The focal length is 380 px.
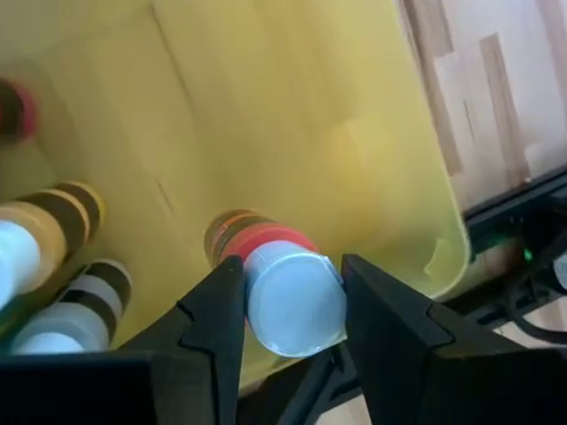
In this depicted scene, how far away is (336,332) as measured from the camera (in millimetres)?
97

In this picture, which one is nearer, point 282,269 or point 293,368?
point 282,269

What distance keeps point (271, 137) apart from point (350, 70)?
59 millimetres

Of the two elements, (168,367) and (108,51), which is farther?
(108,51)

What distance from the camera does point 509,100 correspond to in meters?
0.241

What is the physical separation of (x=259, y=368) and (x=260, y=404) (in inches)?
0.61

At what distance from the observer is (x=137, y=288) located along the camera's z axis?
0.221 m

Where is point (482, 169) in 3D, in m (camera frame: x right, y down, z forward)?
(0.125, -0.027, 0.248)

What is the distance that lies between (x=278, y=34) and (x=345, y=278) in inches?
6.12

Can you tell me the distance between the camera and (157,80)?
0.200m

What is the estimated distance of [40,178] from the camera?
0.199 metres

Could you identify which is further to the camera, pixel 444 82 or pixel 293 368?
pixel 444 82

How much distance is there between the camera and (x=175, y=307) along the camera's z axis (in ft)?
0.238

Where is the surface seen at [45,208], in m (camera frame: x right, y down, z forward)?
(-0.095, -0.002, 0.147)

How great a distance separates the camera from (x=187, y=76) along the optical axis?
0.203m

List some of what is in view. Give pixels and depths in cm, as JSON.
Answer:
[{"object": "yellow tray", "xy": [279, 118], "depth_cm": 21.7}, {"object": "orange paint bottle", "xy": [242, 236], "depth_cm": 12.3}]

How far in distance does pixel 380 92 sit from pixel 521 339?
19.5 centimetres

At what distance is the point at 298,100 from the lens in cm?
21.7
